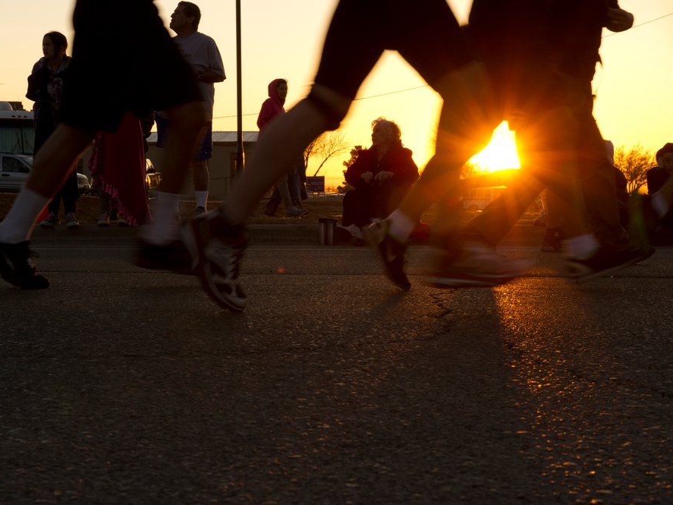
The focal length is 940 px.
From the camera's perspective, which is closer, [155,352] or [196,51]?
[155,352]

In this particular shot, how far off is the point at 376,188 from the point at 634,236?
15.7 feet

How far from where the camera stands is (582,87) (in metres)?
3.83

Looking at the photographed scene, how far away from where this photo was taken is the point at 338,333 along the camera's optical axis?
9.45 ft

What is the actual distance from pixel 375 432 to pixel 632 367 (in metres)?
0.92

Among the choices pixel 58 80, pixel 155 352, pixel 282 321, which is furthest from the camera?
pixel 58 80

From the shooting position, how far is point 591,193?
13.5 ft

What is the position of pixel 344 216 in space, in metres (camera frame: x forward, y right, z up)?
(9.00, 0.08, 0.35)

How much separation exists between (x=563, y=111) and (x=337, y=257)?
123 inches

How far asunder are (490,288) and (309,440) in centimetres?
260

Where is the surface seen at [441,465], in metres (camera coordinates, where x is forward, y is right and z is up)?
(1.56, 0.17, -0.35)

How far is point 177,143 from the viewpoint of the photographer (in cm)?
347

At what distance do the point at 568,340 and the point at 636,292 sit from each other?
4.86 ft

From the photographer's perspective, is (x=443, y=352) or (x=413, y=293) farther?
(x=413, y=293)

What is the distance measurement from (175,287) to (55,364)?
6.26 feet

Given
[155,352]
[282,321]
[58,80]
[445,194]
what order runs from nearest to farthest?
[155,352]
[282,321]
[445,194]
[58,80]

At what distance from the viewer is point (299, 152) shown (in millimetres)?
2986

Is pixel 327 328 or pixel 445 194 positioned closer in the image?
pixel 327 328

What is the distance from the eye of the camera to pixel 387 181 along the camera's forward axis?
8469 millimetres

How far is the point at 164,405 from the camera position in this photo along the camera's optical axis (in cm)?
196

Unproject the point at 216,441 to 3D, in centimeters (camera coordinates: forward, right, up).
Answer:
(169, -22, -34)

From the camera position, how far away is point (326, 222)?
9.14 m

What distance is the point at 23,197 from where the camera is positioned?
364 centimetres
